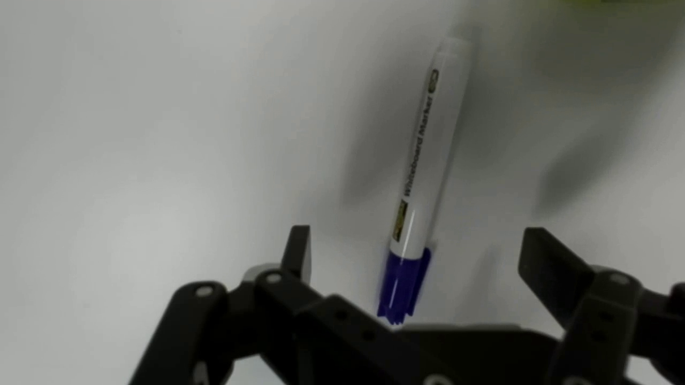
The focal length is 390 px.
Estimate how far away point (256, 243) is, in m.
0.197
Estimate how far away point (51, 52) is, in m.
0.168
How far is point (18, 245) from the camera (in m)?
0.202
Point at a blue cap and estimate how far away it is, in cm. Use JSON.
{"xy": [405, 270], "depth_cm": 18.5}
